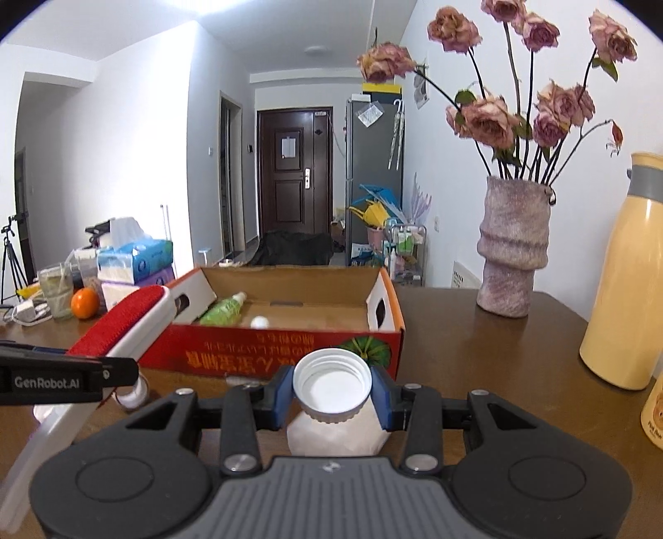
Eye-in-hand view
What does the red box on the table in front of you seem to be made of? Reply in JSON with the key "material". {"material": "cardboard"}
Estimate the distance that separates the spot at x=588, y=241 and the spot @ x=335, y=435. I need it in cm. Just about 71cm.
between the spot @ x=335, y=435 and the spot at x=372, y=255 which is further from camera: Farther: the spot at x=372, y=255
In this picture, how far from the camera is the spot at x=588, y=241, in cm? Estimated at 53cm.
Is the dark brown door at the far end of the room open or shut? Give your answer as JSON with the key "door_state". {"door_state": "shut"}
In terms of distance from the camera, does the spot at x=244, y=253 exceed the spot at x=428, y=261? Yes
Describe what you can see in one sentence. A black gripper holds a round white cap above a brown table with a box, a vase of dusty-pink flowers and a yellow flask-like container, in a white-walled home with a dark door in the background.
